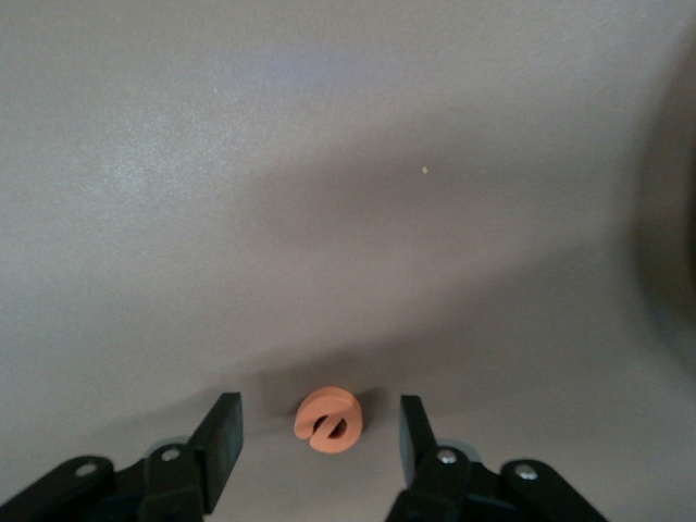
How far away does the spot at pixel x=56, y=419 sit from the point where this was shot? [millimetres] 171 mm
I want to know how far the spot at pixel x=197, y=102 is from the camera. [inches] 5.7 in
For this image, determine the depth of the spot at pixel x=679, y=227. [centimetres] 15.6 cm
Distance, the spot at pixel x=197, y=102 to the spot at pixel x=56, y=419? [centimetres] 14.0 cm
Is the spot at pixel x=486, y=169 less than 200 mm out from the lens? Yes
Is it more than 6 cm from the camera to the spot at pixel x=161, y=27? Yes
